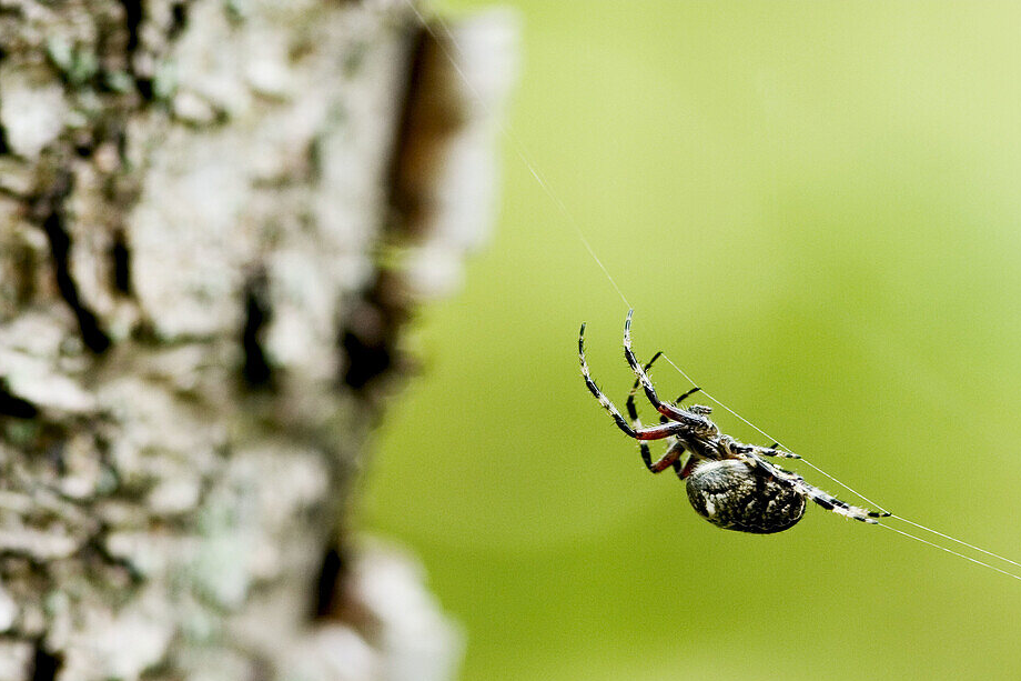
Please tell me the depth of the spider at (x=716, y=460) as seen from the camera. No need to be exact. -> Roughly 0.05 metres.
